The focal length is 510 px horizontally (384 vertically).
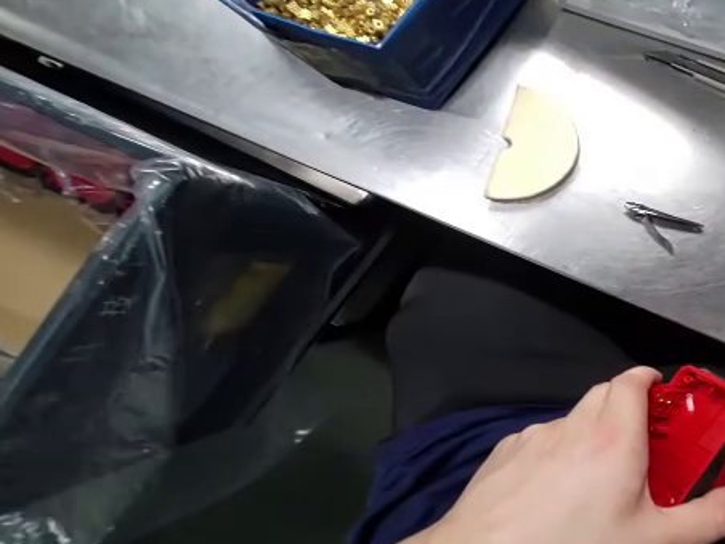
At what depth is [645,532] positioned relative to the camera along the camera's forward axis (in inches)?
6.70

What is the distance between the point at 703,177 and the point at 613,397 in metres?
0.223

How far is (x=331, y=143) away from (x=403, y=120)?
5.7 centimetres

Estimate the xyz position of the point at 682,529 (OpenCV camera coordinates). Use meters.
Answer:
(0.119, 0.141, 0.168)

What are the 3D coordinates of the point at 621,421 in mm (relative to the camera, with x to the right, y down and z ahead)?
(107, 89, 204)

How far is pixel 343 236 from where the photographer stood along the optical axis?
47.9 cm

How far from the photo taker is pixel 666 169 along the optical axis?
1.058 feet

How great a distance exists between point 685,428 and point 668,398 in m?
0.024

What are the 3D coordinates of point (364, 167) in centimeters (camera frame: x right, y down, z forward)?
(0.4, -9.9, 41.6)

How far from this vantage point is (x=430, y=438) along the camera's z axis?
346 mm

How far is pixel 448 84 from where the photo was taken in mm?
371

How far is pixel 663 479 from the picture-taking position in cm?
23.4

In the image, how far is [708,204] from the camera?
0.306m

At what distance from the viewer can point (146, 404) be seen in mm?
384

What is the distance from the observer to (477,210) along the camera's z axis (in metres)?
0.377
